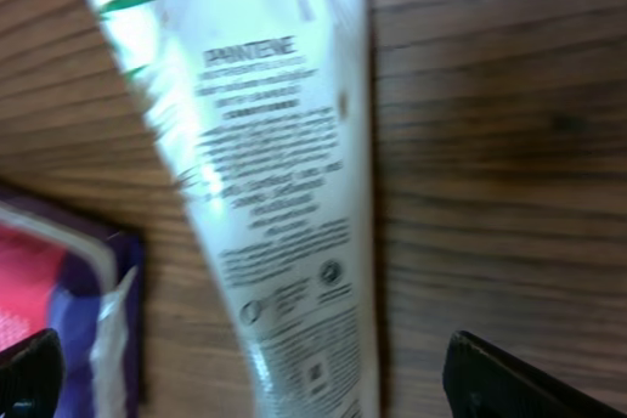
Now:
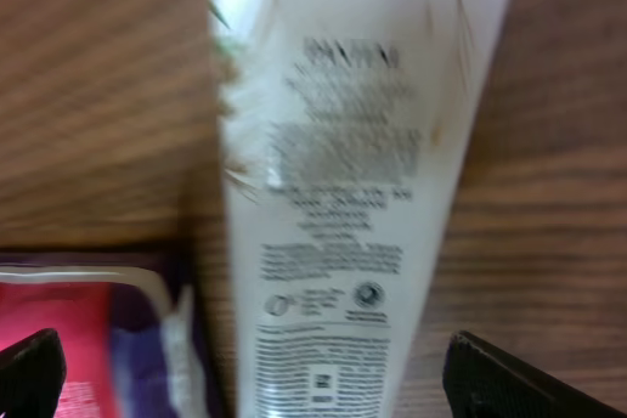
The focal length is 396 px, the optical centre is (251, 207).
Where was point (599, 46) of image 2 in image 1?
[414, 89]
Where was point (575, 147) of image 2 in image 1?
[398, 173]
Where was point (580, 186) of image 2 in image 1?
[402, 207]
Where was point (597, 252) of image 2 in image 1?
[415, 267]
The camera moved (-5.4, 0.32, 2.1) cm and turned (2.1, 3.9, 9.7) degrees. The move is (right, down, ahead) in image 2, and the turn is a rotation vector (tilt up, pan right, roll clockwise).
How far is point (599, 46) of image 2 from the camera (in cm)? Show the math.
In image 1: (414, 89)
Lens distortion: small
With the camera's turn undone = (414, 89) rotated by (-2.1, -3.9, -9.7) degrees = (362, 85)
Disparity in x = 362 - 599 = -237 px
Pixels from centre = 362 - 251 = 111 px
Depth = (focal length · move right - pixels from centre · move ahead) / disparity = (396 · (-5.4) - 111 · 2.1) / (-237) = (-2138.4 - 233.1) / (-237) = -2371.5 / (-237) = 10.0 cm
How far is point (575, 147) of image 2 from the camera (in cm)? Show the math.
In image 1: (398, 173)
Lens distortion: small
With the camera's turn undone = (398, 173) rotated by (-2.1, -3.9, -9.7) degrees = (361, 167)
Disparity in x = 361 - 575 = -214 px
Pixels from centre = 361 - 251 = 110 px
Depth = (focal length · move right - pixels from centre · move ahead) / disparity = (396 · (-5.4) - 110 · 2.1) / (-214) = (-2138.4 - 231) / (-214) = -2369.4 / (-214) = 11.1 cm
